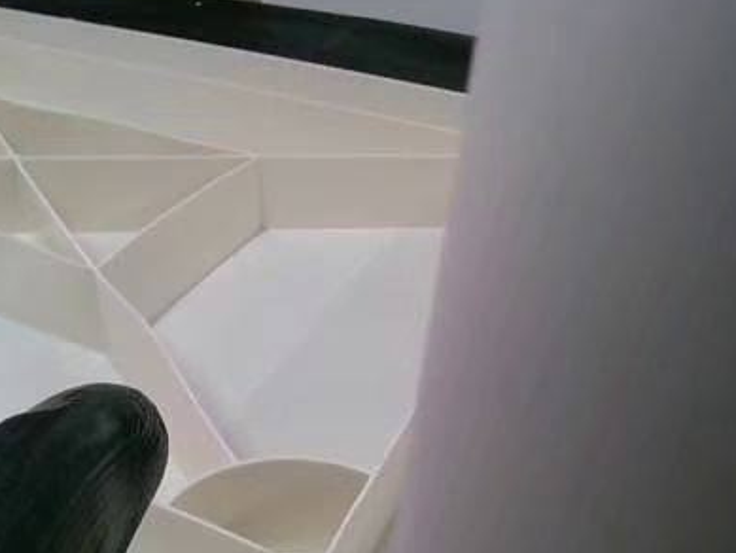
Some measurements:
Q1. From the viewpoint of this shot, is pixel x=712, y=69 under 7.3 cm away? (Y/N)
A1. Y

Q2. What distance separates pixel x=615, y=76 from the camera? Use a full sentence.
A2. The depth of pixel x=615, y=76 is 4.7 cm.

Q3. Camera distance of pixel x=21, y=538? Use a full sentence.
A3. The z-distance from the camera to pixel x=21, y=538 is 6.3 cm.

